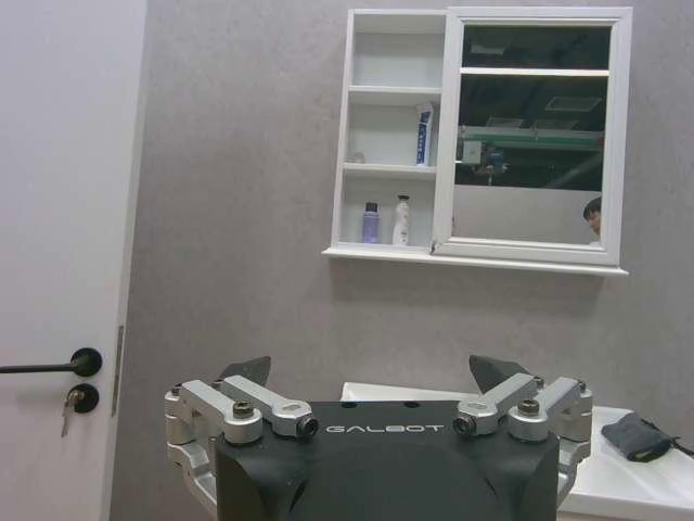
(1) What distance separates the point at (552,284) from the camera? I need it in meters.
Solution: 1.190 m
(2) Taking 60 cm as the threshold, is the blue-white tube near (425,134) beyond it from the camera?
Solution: Yes
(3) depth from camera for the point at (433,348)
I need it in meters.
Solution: 1.226 m
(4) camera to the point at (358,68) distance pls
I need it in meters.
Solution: 1.236 m
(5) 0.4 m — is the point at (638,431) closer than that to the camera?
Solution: No
